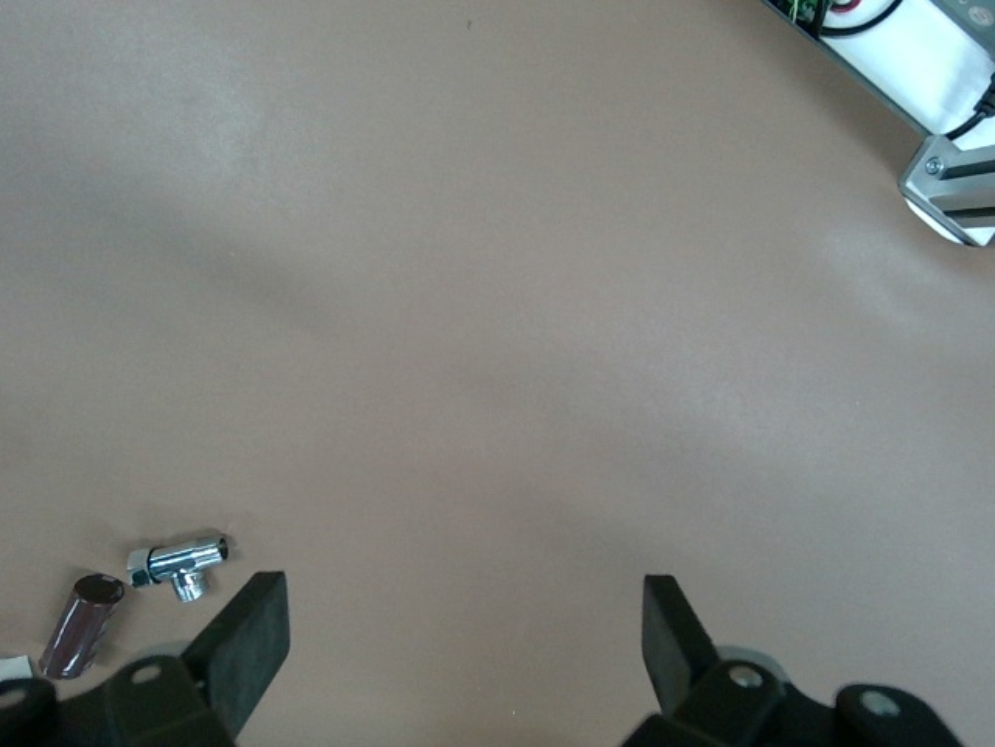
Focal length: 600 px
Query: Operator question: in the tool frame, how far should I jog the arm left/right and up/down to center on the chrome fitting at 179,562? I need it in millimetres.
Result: left by 200 millimetres / down by 76 millimetres
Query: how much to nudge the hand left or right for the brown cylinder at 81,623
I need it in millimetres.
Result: left by 260 millimetres
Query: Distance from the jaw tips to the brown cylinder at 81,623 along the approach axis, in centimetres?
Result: 20.9 centimetres
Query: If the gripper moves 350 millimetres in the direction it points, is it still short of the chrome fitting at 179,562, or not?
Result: no
